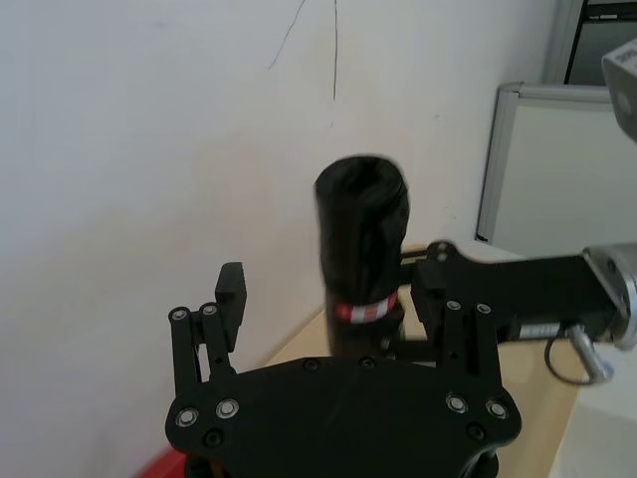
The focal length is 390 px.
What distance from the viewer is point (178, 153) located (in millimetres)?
257

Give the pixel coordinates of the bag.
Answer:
(360,240)

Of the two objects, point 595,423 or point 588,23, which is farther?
point 588,23

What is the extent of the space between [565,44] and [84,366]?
99.6 centimetres

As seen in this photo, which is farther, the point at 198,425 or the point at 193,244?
the point at 193,244

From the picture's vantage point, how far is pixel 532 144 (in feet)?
2.260

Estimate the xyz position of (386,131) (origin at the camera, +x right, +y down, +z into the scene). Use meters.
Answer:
(0.075, -0.113, 0.439)

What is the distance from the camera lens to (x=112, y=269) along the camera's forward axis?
0.838 ft

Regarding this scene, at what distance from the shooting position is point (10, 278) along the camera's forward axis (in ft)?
0.696

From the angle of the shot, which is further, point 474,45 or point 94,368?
point 474,45

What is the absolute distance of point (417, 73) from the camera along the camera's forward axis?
44.4cm

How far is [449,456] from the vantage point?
0.304 ft

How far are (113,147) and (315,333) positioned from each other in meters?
0.309

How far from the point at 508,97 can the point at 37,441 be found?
760mm

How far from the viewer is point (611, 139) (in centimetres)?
61.7

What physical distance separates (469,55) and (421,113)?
0.131 m

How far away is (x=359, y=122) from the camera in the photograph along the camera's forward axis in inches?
15.54

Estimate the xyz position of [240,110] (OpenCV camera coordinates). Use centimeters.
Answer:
(-5.7, -8.8, 27.9)
